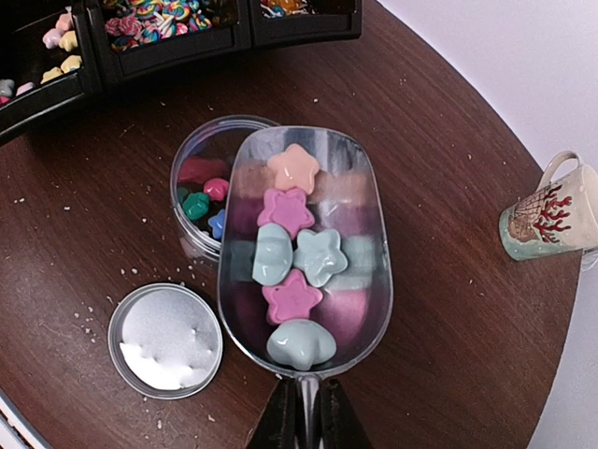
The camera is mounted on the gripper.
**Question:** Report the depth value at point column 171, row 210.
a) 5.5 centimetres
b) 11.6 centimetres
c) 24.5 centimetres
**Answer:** c

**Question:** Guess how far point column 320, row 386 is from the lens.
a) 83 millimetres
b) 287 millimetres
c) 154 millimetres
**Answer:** a

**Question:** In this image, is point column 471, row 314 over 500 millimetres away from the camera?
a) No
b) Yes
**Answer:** a

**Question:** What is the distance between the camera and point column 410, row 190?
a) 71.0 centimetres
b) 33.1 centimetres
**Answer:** b

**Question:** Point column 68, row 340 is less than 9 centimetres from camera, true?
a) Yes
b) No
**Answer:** b

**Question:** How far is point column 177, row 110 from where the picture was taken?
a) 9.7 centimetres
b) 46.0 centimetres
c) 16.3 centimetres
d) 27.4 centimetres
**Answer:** d

